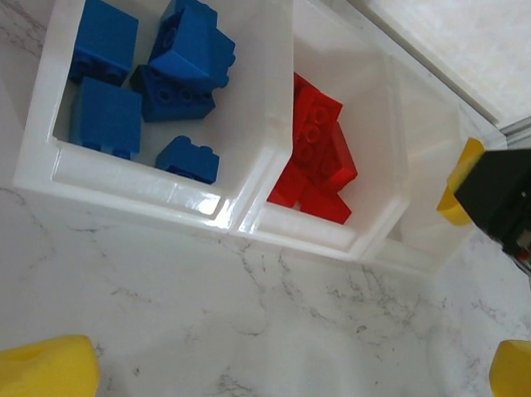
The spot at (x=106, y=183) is 38mm above the table.
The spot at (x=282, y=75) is 80mm above the table.
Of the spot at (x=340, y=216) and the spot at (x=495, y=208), the spot at (x=340, y=216) is lower.
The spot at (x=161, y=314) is 0mm above the table.
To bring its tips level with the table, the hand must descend 167mm.
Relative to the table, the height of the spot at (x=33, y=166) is 38mm.
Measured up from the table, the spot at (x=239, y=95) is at 50mm.
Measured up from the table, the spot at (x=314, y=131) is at 38mm.
